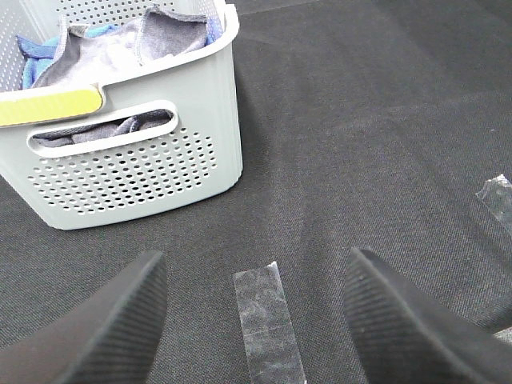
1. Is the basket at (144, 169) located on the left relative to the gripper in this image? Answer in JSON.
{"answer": true}
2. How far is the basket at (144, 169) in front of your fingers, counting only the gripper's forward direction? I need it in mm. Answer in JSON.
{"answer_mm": 253}
